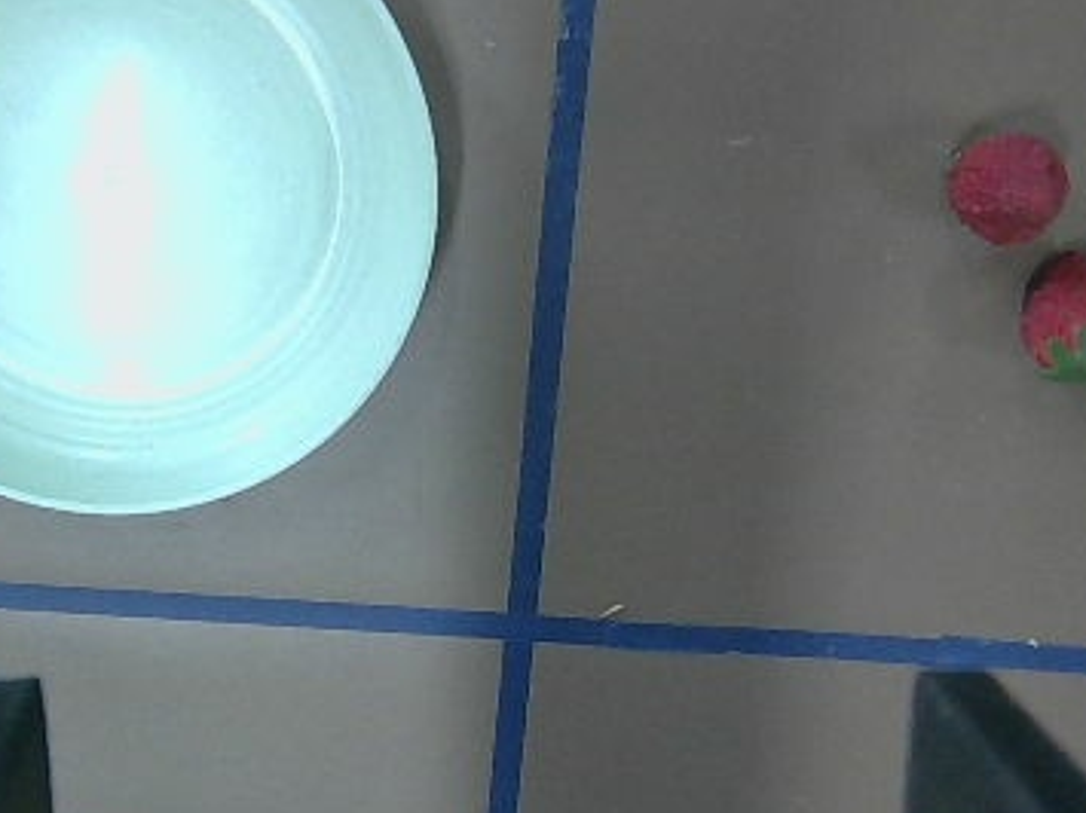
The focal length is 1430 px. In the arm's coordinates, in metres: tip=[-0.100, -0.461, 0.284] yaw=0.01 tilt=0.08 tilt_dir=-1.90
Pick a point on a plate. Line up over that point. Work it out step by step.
Plate: at (93, 160)
Going straight down, the gripper lands at: (455, 223)
Offset right in the picture: about -0.109 m
Offset up in the picture: about 0.021 m
Picture right, in the arm's axes = (cos(yaw), sin(yaw)) = (cos(0.01), sin(0.01)) = (1.000, 0.010)
Picture up, in the arm's axes = (-sin(yaw), cos(yaw)) = (-0.010, 1.000)
Move = offset right * picture right + offset up * picture up = -0.109 * (1.000, 0.010) + 0.021 * (-0.010, 1.000) = (-0.109, 0.020) m
Target = tip + move = (-0.100, -0.461) + (-0.109, 0.020) = (-0.209, -0.441) m
Length of the move = sqrt((-0.109)^2 + 0.020^2) = 0.111 m
Lined up before the move (within 0.02 m)? 0.111 >= 0.02, so no
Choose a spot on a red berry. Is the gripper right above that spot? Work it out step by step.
Red berry: at (1011, 178)
Going straight down, the gripper lands at: (455, 223)
Offset right in the picture: about 0.155 m
Offset up in the picture: about 0.014 m
Picture right, in the arm's axes = (cos(yaw), sin(yaw)) = (cos(0.01), sin(0.01)) = (1.000, 0.010)
Picture up, in the arm's axes = (-sin(yaw), cos(yaw)) = (-0.010, 1.000)
Move = offset right * picture right + offset up * picture up = 0.155 * (1.000, 0.010) + 0.014 * (-0.010, 1.000) = (0.155, 0.016) m
Target = tip + move = (-0.100, -0.461) + (0.155, 0.016) = (0.055, -0.445) m
Length of the move = sqrt(0.155^2 + 0.016^2) = 0.156 m
Lined up (within 0.02 m)? 0.156 >= 0.02, so no
